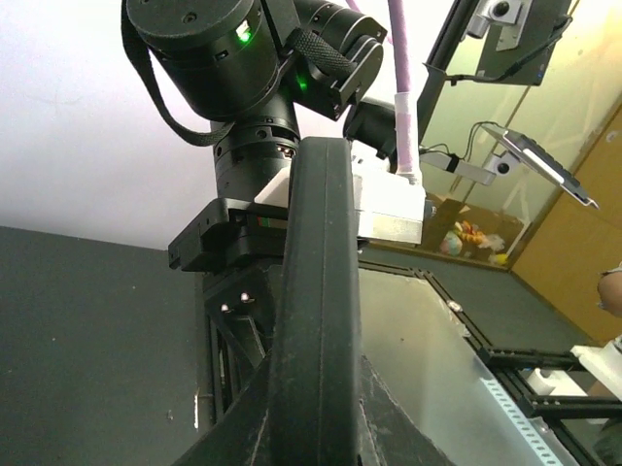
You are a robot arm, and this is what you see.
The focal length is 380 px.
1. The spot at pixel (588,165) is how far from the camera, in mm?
The depth is 3323 mm.
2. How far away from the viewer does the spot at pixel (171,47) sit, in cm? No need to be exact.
Roughly 16 cm from the viewpoint.
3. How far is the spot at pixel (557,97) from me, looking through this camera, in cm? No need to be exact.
I'd estimate 301 cm.
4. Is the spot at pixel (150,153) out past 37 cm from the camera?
Yes.
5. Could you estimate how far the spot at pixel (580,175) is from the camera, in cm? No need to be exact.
337 cm from the camera.
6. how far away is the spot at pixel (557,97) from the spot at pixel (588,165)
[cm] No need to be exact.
roughly 75 cm
